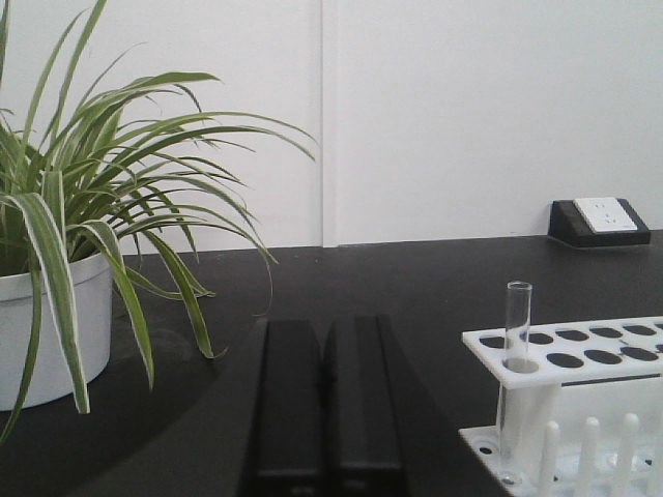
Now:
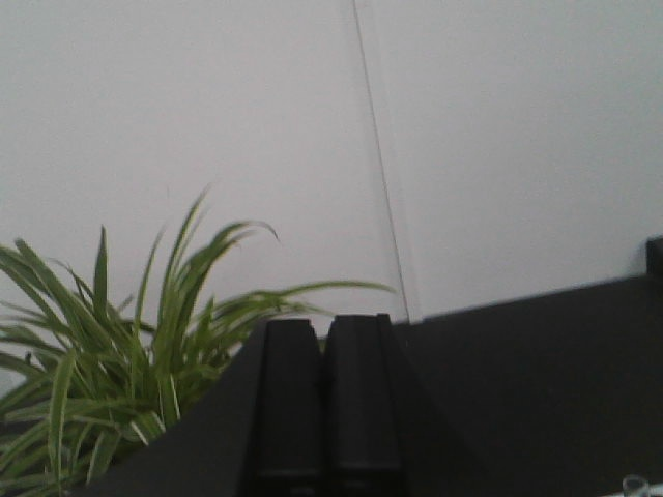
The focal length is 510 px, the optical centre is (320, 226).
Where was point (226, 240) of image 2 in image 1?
[143, 89]
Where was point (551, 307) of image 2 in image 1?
[459, 249]
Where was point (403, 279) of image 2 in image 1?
[324, 202]
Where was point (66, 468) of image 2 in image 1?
out of view
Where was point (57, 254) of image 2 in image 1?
out of view
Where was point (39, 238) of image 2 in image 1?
out of view
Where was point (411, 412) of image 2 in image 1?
on the gripper
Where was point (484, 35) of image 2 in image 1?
out of view
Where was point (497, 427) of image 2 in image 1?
[395, 321]
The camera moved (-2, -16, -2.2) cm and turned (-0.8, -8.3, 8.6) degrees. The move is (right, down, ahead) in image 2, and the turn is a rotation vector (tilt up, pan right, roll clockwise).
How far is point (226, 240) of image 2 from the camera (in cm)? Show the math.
In image 1: (143, 89)
Lens distortion: small
Corrected for the turn = (143, 89) rotated by (0.8, 8.3, -8.6) degrees = (204, 109)
Parallax in y = 109 − 240 = -131 px
Pixels from centre = 109 − 226 = -117 px
Depth = (focal length × move down − pixels from centre × move ahead) / parallax = (510 × (-16) − (-117) × (-2.2)) / (-131) = (-8160 − 257.4) / (-131) = -8417.4 / (-131) = 64.3 cm
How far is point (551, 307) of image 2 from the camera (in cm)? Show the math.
In image 1: (459, 249)
Lens distortion: small
Corrected for the turn = (459, 249) rotated by (0.8, 8.3, -8.6) degrees = (543, 215)
Parallax in y = 215 − 307 = -92 px
Pixels from centre = 215 − 226 = -11 px
Depth = (focal length × move down − pixels from centre × move ahead) / parallax = (510 × (-16) − (-11) × (-2.2)) / (-92) = (-8160 − 24.2) / (-92) = -8184.2 / (-92) = 89.0 cm
